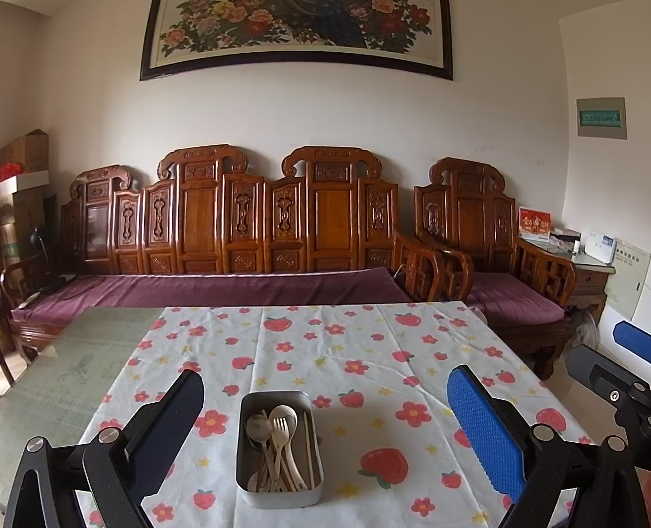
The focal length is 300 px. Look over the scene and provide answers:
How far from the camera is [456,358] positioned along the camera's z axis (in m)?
0.682

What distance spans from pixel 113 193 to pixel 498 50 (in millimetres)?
2553

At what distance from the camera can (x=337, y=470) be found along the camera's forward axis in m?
0.397

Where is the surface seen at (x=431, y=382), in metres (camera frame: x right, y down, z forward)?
(0.234, 0.259, 0.603)

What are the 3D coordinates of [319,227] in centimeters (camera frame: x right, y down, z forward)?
(-3.3, -18.8, 156.0)

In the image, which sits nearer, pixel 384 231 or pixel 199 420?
pixel 199 420

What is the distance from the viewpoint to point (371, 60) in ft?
4.539

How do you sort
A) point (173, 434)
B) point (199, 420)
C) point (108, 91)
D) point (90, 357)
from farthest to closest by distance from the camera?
point (108, 91)
point (90, 357)
point (199, 420)
point (173, 434)

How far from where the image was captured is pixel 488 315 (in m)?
1.093

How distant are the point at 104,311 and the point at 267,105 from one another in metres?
1.257

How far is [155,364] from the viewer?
24.50 inches

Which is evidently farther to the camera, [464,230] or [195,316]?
[464,230]

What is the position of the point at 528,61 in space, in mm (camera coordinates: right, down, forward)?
(1392, -1443, 1390)

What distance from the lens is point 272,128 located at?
1487mm

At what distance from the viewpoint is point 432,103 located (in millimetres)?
1488

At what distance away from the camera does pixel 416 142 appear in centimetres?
155.6

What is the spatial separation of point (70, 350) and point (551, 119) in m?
2.796

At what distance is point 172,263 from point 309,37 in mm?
1448

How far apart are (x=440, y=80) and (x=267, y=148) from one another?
108.2 centimetres

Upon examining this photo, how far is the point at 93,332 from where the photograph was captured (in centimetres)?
71.4

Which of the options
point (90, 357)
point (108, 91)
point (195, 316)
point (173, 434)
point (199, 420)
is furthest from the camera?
point (108, 91)

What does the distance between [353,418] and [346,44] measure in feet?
5.624

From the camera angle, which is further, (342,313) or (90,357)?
(342,313)
